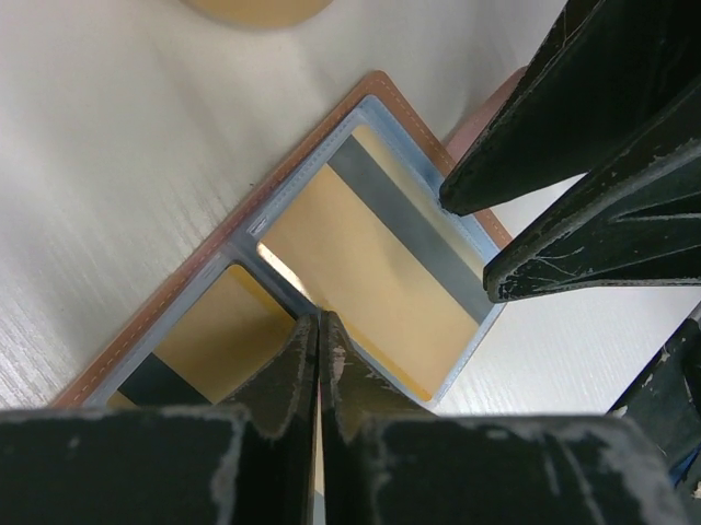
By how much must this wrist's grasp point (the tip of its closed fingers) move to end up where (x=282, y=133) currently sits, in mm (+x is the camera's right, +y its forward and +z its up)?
(-13, 7, 62)

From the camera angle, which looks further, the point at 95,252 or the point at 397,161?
the point at 397,161

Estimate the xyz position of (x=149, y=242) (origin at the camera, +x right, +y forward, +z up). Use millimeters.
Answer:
(-59, 135, 6)

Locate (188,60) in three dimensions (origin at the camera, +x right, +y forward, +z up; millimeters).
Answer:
(-49, 141, 61)

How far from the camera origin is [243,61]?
0.488ft

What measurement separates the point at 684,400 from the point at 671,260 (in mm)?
192

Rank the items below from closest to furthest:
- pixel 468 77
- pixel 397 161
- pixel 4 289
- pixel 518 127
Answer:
pixel 4 289
pixel 518 127
pixel 397 161
pixel 468 77

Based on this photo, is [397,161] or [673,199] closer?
[673,199]

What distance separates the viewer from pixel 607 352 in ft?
0.797

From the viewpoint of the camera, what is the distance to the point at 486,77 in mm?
201

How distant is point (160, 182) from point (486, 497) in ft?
0.428

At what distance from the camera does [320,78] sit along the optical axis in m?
0.162

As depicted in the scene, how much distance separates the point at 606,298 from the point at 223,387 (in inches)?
7.74

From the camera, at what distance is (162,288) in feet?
0.442

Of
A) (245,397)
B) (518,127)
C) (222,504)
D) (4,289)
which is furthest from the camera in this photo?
(518,127)

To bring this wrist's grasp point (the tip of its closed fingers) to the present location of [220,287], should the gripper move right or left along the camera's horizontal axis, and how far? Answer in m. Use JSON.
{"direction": "left", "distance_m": 0.028}

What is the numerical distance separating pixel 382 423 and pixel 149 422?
1.6cm

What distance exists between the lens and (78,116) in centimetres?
12.6

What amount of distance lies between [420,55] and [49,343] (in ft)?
0.525

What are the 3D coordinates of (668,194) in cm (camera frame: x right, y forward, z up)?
(7.6, 11.7, 1.6)

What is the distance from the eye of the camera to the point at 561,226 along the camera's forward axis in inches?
4.78

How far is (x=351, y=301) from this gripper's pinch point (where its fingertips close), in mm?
14

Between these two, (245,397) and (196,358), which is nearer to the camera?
(245,397)

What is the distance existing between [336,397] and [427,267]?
99 millimetres

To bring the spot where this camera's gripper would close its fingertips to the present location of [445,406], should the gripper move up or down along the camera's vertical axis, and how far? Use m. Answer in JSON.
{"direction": "down", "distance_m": 0.038}

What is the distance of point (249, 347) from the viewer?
0.139 meters

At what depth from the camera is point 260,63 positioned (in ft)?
0.498
